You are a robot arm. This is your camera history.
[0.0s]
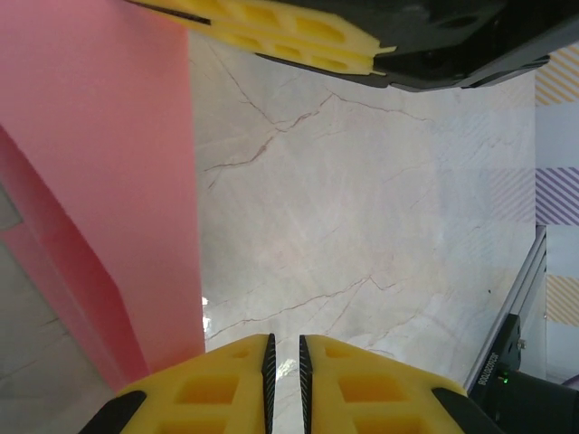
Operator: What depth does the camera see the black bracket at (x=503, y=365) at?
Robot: around 339 mm
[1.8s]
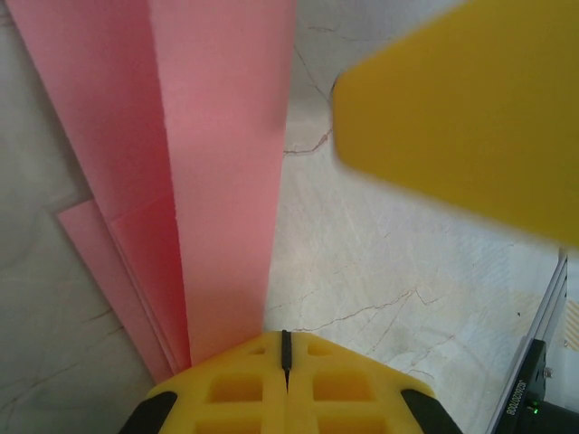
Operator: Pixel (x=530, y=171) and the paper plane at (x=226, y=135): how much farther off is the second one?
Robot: around 33 mm
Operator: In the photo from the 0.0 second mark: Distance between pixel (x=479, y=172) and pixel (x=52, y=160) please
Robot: around 298 mm
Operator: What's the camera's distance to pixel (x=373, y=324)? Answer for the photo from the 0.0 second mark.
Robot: around 179 mm
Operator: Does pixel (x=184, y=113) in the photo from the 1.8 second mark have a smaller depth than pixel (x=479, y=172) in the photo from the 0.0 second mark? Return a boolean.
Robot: true
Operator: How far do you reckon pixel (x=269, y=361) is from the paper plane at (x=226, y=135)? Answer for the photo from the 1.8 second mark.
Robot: around 47 mm
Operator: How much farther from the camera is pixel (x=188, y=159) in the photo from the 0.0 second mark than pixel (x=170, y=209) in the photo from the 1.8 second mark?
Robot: 31 mm
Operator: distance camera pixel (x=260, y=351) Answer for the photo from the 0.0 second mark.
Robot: around 78 mm
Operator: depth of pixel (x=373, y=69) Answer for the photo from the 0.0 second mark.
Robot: around 78 mm
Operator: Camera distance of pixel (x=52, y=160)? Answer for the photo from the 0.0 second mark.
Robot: around 75 mm
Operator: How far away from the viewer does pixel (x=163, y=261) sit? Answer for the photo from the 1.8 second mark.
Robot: around 69 mm
